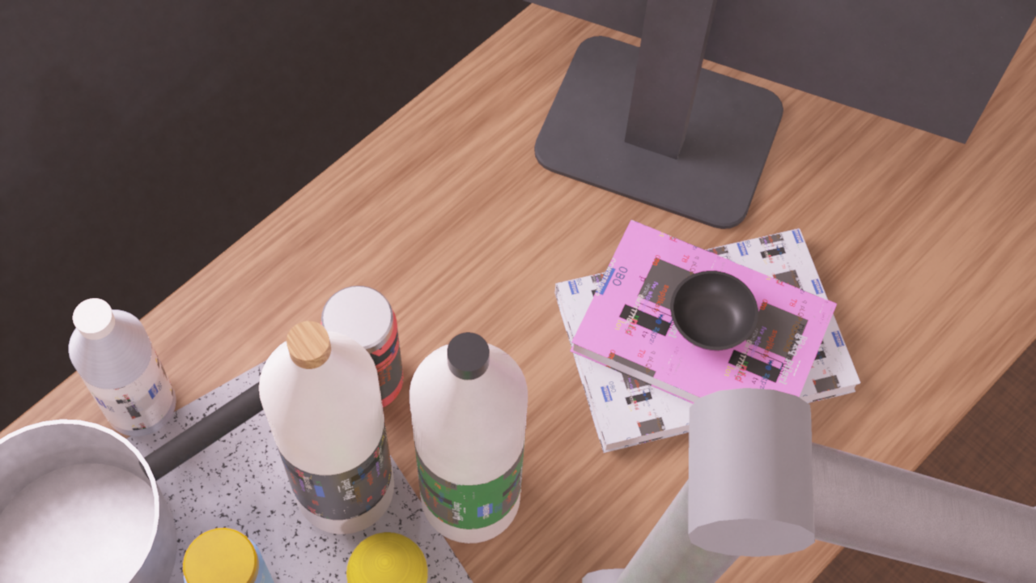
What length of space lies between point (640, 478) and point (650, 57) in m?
0.38

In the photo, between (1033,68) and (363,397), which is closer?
(363,397)

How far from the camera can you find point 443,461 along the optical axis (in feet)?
3.65

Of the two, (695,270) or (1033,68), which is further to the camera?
(1033,68)

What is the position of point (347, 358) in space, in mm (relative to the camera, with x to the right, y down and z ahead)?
(-123, 48, 1070)

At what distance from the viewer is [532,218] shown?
143.4cm

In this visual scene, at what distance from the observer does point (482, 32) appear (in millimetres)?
1959

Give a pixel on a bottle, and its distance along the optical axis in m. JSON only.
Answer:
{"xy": [469, 437], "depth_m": 1.072}

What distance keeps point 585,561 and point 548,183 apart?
381 millimetres

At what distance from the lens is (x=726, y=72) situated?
151.5cm

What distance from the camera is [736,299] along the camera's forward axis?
52.76 inches

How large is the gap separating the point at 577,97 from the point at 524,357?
287 mm

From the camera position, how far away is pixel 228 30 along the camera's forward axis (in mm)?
1519

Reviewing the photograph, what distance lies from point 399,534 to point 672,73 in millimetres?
477

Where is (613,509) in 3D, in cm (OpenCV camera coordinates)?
(8.4, 19.3, 130.5)

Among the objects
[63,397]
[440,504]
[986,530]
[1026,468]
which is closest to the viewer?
[986,530]

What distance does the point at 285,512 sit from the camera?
4.250 feet

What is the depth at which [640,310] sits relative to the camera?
1346 millimetres
